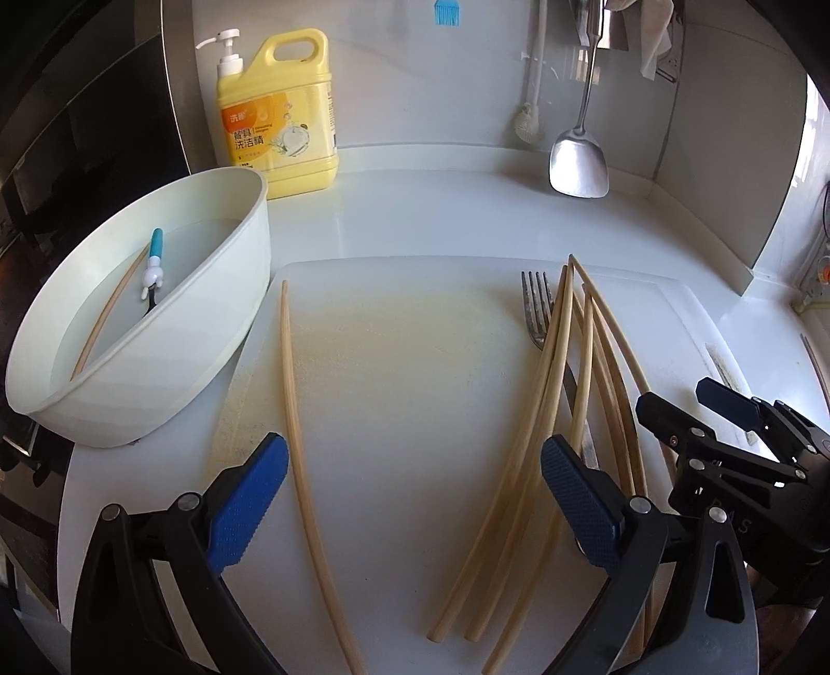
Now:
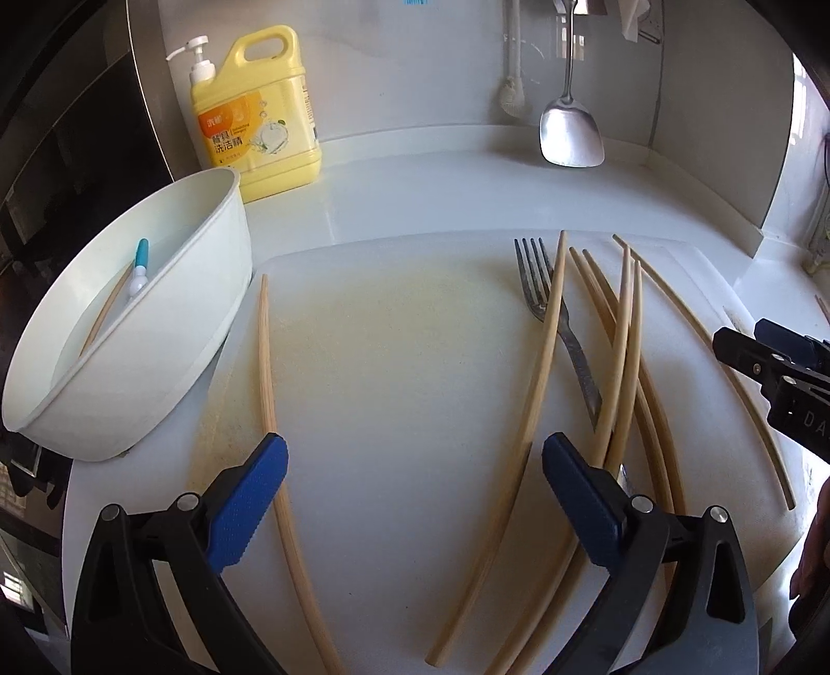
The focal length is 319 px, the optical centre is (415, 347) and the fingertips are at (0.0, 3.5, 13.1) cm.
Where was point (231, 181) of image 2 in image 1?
[260, 186]
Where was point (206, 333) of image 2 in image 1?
[228, 333]
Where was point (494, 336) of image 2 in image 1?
[497, 360]
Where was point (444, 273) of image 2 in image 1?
[456, 297]
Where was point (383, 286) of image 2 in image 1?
[399, 304]
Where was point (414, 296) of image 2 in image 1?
[427, 317]
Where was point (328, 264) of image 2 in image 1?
[346, 276]
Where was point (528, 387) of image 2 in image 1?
[525, 407]
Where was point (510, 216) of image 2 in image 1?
[515, 243]
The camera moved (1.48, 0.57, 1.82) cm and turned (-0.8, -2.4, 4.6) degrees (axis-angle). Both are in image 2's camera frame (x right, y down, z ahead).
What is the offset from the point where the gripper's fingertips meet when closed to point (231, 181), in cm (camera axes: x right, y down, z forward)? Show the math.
Match in image 1: (260, 186)
Lens distortion: too large to triangulate
Depth ≈ 19.8 cm
Right of the camera ≈ -14.7 cm
Down from the camera ≈ -13.3 cm
Offset = (right, down, depth) - fingertips = (-14.7, -13.3, 19.8) - (0.0, 3.5, 13.1) = (-14.7, -16.8, 6.7) cm
Between the fingers? no
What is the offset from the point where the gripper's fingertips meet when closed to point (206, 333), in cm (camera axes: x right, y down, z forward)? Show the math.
Match in image 1: (228, 333)
Lens distortion: too large to triangulate
Depth ≈ 15.3 cm
Right of the camera ≈ -11.9 cm
Down from the camera ≈ -0.8 cm
Offset = (right, down, depth) - fingertips = (-11.9, -0.8, 15.3) - (0.0, 3.5, 13.1) = (-11.9, -4.3, 2.2) cm
Between the fingers? no
